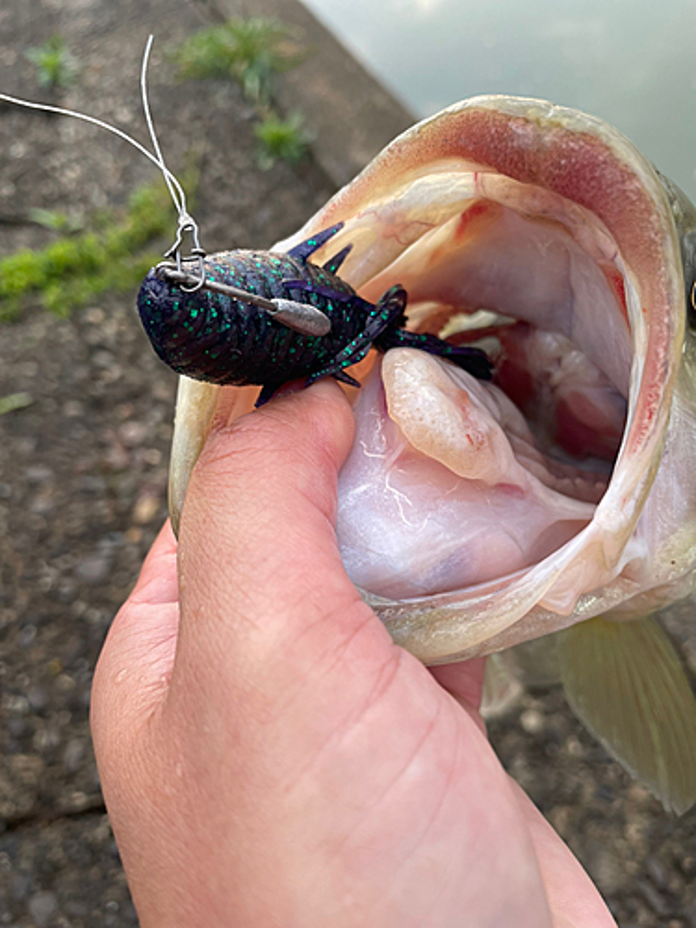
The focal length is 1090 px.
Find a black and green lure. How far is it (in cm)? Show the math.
Location: (260, 335)
Edges: (138, 309), (487, 357)
Size in the image = √((487 - 138)² + (357 - 309)²) = 352 px
True size ≈ 6.8 cm
Distance from the camera = focal length · true size / size in the image = 1090 · 6.8 / 352 = 21.1 cm
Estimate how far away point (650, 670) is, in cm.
29.3
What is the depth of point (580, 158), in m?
0.206
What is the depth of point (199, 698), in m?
0.202
